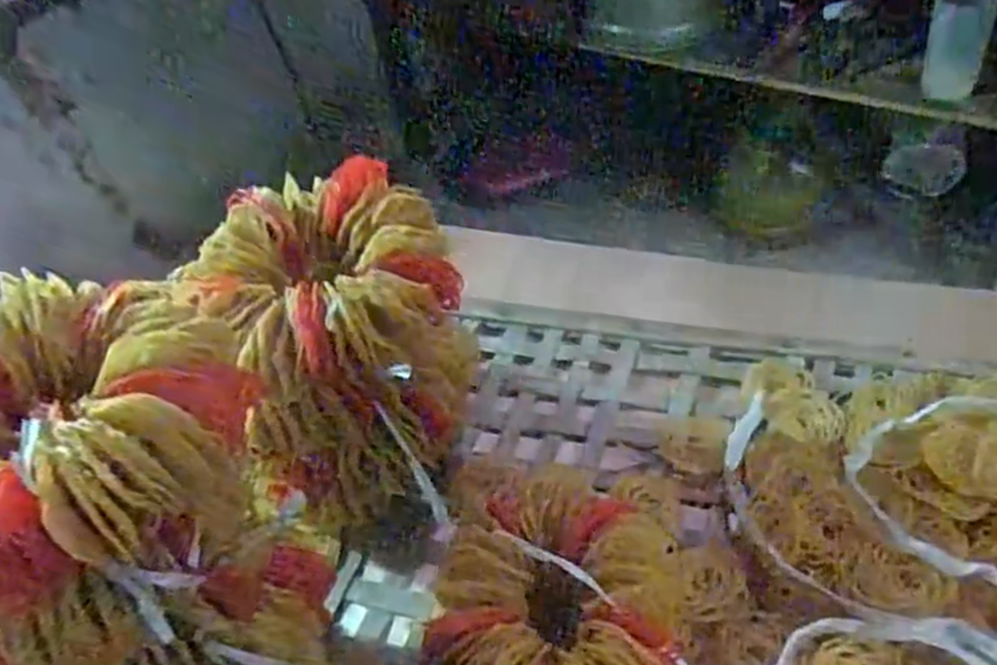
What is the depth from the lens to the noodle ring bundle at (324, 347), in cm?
59.8
